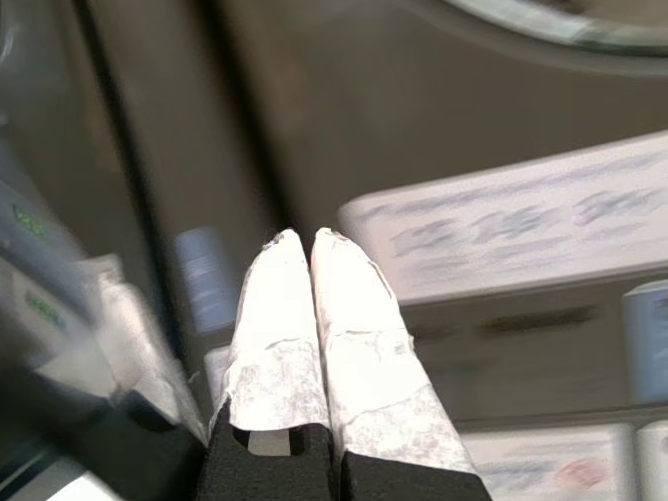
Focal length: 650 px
The camera depth at pixel (x=577, y=427) is 55.8 cm.
In this image, the depth of pixel (x=196, y=196) is roughly 51.5 cm.
From the lens, pixel (x=202, y=245) is about 53.4 cm away.
The distance from pixel (x=202, y=245) to pixel (x=196, y=196) is 4.4 cm.
Seen from the camera, pixel (x=434, y=282) lies at a depth of 51.2 cm.
